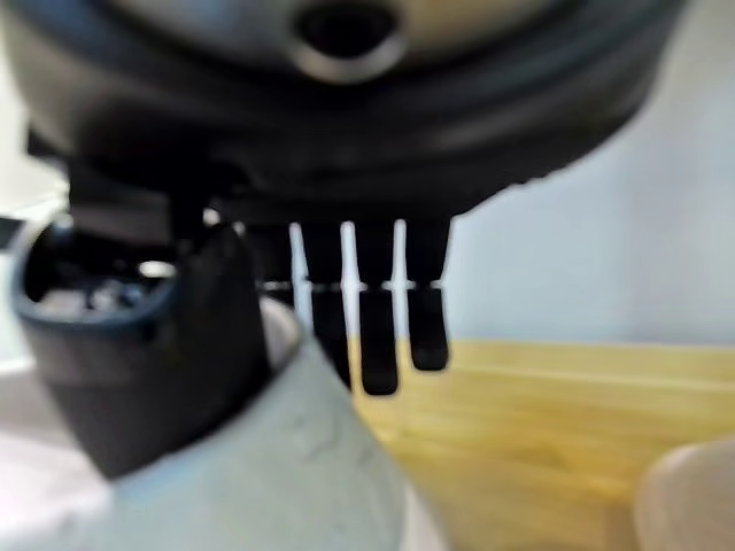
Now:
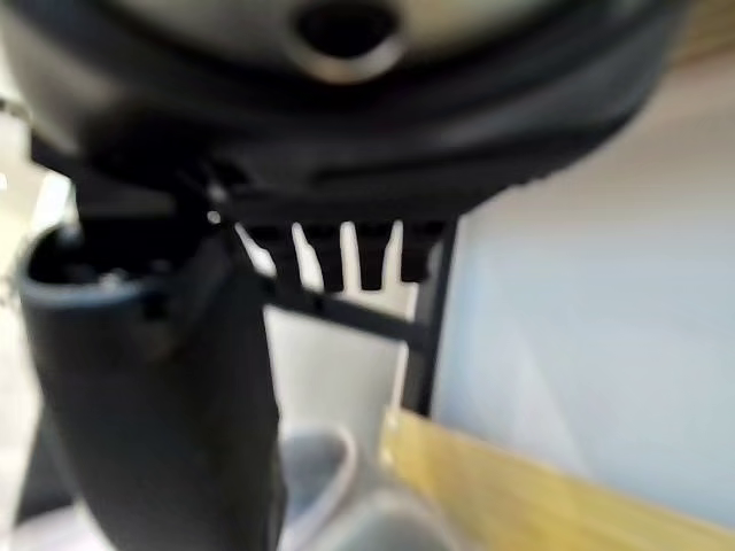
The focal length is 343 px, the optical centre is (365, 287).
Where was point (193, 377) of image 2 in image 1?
on the gripper
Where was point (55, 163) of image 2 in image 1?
on the gripper
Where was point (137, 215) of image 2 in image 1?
on the gripper
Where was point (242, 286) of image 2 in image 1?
on the gripper
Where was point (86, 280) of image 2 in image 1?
on the gripper
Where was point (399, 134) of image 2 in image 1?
on the gripper
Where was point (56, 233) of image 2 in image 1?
on the gripper
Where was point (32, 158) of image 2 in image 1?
on the gripper
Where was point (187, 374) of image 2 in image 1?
on the gripper
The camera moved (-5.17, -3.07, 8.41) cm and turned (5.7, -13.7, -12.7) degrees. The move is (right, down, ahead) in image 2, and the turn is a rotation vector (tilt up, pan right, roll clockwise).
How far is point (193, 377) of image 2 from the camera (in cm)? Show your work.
In image 1: it moves with the camera, so can't triangulate
Depth ≈ 6.3 cm
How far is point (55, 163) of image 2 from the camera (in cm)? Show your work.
In image 1: it moves with the camera, so can't triangulate
Depth ≈ 5.7 cm
